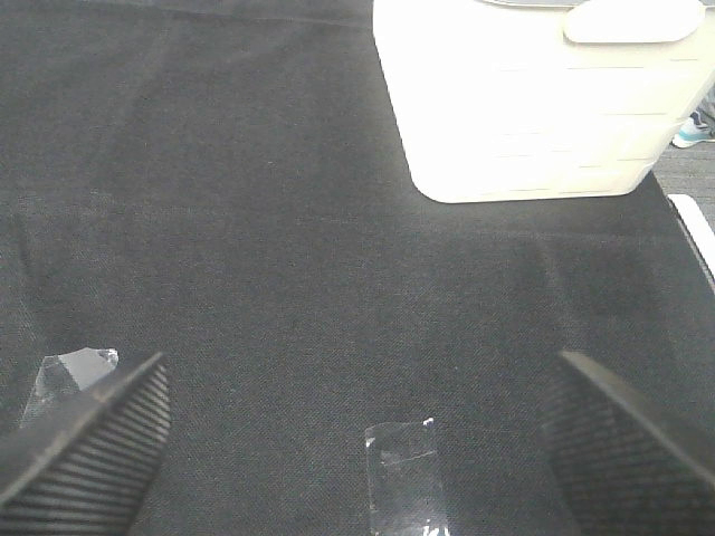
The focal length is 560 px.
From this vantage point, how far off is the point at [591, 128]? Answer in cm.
43.6 centimetres
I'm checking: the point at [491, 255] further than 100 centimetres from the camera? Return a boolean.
False
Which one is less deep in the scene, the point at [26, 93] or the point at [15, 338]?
The point at [15, 338]
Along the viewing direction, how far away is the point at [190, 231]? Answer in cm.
46.6 centimetres
